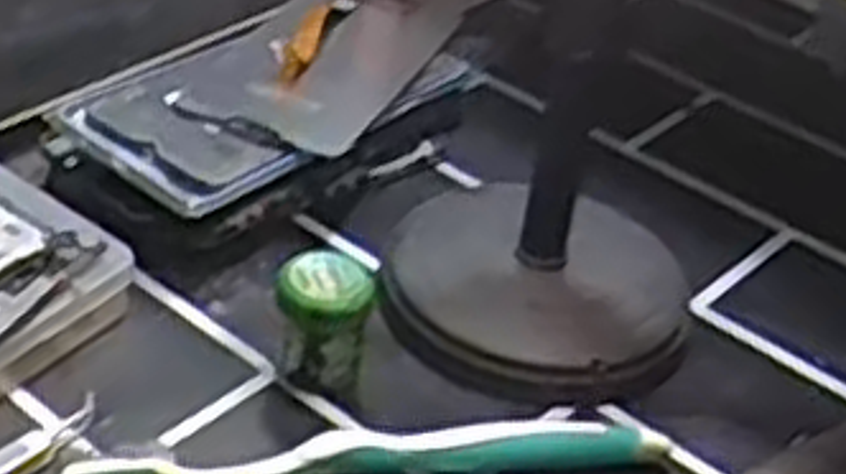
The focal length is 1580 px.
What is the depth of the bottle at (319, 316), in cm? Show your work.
Endpoints: (326, 247), (326, 397)
Physical size ≈ 4.9 cm
Size in the image = 397 - 247 = 150 px
Distance = focal length * physical size / size in the image = 1580 * 4.9 / 150 = 51.6 cm
